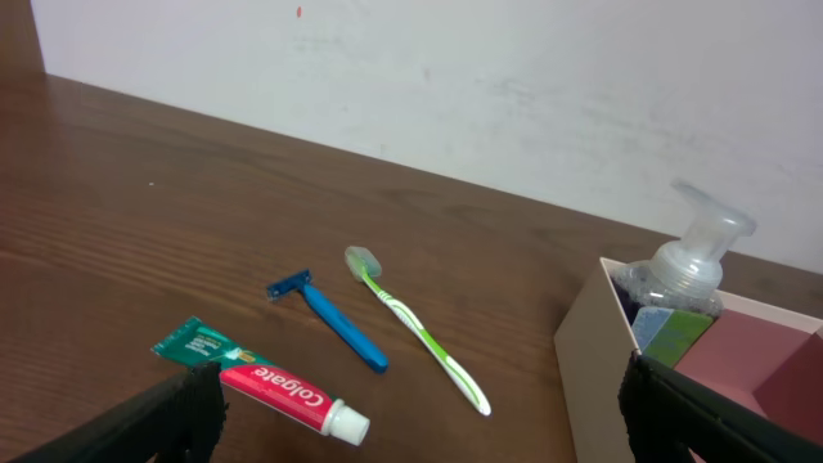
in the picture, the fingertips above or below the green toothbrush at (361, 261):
Below.
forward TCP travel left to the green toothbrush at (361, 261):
0.263 metres.
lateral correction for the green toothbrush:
Left.
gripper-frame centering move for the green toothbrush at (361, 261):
Left: 0.049 metres; down: 0.121 metres.
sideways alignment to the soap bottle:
Right: 0.177 metres.
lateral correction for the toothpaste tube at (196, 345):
Left.
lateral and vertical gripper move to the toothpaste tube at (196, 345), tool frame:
Left: 0.144 metres; down: 0.115 metres.
